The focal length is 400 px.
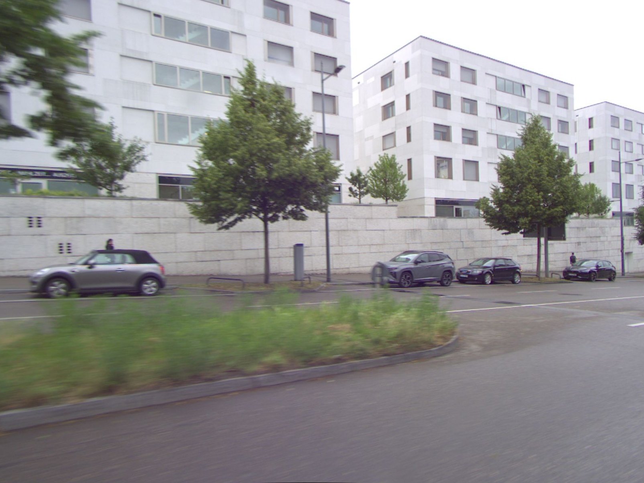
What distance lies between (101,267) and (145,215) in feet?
26.1

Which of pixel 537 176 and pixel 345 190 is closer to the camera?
pixel 537 176

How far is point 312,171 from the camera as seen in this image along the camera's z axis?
565 inches

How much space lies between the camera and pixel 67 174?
71.0ft

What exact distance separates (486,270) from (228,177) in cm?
1499

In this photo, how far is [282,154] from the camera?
1431 centimetres

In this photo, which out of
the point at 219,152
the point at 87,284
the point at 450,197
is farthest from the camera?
the point at 450,197

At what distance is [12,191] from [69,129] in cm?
1482

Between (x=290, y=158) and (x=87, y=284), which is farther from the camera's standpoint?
(x=290, y=158)

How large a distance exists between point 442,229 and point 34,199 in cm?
2556

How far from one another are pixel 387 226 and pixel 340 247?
4133 mm

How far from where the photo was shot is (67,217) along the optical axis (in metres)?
17.5

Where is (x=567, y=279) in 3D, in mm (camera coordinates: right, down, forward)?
(16679, 2454, 27432)

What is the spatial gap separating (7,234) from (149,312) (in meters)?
15.2

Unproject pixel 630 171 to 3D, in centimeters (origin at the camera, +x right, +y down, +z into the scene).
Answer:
(4416, -963, 5819)

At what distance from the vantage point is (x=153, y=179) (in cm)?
2400

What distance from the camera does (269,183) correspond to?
14.5m

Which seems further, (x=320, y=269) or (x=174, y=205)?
(x=320, y=269)

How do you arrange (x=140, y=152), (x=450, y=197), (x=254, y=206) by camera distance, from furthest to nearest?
(x=450, y=197) → (x=140, y=152) → (x=254, y=206)

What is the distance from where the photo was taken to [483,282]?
70.3ft

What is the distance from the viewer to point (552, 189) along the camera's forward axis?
23.6 m

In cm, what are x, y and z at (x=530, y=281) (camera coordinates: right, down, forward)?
(1205, 225, 2331)

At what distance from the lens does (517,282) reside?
74.8 ft
